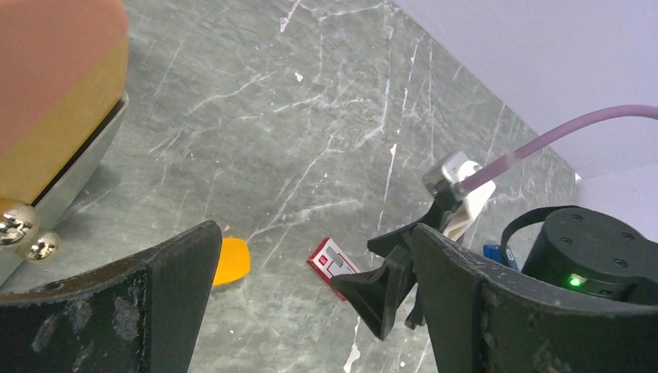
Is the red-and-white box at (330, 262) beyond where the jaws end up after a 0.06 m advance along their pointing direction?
yes
